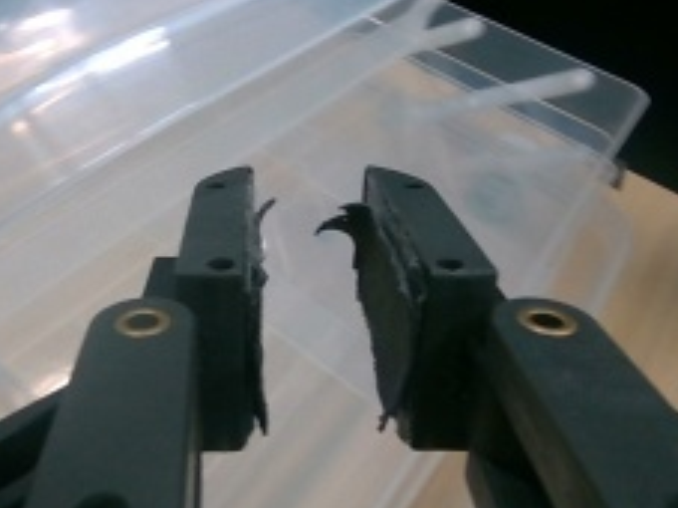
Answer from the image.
The distance between the camera and the point at (428,440) comes out to 93 millimeters.
Along the camera's viewing axis, the point at (631,228) is 531 millimeters out.
Measured from the camera, the farther of the point at (670,294) and the point at (407,375) is the point at (670,294).
The point at (4,473) appears at a camera distance of 65 millimeters.
